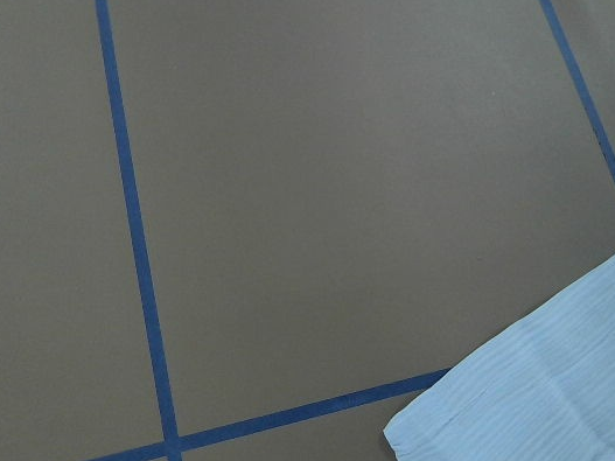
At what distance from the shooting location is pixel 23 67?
0.449 metres

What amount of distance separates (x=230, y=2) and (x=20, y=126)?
8.09 inches

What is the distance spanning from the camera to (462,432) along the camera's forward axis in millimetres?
395

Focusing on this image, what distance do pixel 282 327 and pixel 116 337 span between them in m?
0.122

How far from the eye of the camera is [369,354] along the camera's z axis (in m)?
0.407

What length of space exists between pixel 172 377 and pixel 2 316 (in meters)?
0.131

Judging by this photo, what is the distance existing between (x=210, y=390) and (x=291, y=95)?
0.247 m

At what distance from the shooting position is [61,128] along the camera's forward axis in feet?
1.433

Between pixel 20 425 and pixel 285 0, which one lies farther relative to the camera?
pixel 285 0

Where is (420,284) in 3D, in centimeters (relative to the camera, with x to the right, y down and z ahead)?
(8.9, 4.2, 42.5)

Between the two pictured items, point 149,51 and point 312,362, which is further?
point 149,51

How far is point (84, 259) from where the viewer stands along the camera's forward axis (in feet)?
1.345

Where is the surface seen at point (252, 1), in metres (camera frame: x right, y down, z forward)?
(-0.049, -0.204, 0.484)

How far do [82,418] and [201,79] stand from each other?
0.914 ft

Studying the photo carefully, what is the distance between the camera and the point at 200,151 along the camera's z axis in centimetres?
44.1

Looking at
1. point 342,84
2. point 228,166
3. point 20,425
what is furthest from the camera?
point 342,84

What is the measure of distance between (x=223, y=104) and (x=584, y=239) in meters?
0.318

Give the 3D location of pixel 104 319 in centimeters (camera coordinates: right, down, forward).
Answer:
(-14.9, 6.5, 39.9)

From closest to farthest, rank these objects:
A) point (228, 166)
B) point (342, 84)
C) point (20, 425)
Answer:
point (20, 425)
point (228, 166)
point (342, 84)

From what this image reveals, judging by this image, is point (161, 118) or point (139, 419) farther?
point (161, 118)

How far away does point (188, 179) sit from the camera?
0.433 m

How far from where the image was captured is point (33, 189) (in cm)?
42.1

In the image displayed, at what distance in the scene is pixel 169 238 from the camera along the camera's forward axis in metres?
0.419
